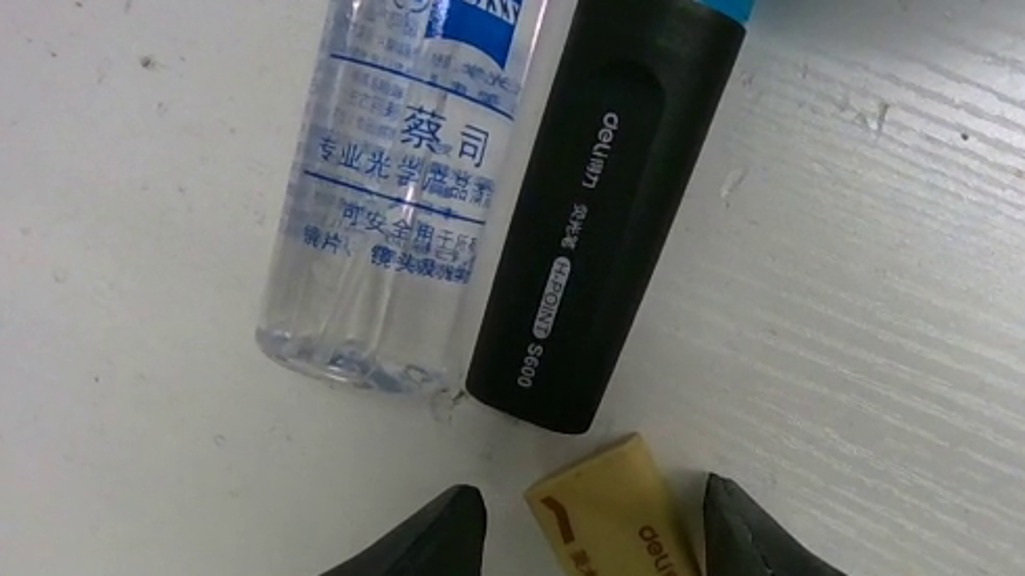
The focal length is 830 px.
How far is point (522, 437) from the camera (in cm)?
15.5
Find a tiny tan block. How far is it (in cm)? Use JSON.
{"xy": [614, 564], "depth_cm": 14.3}
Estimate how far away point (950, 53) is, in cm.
13.4
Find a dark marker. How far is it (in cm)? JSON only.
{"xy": [602, 201], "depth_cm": 13.3}
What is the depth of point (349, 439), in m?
0.160
